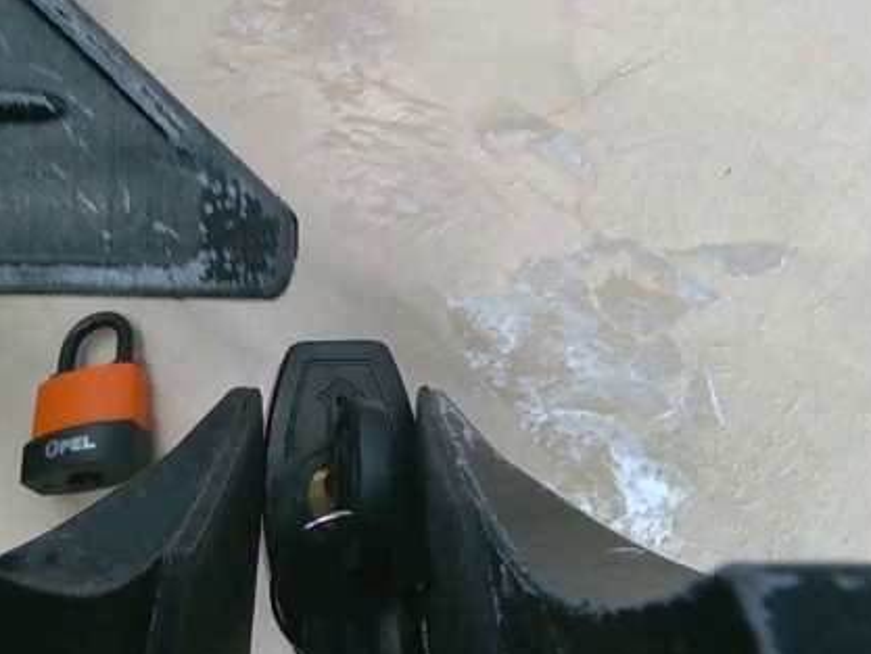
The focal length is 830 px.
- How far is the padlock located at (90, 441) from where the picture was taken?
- 29.0 cm.
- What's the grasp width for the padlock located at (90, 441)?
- 4.4 cm.
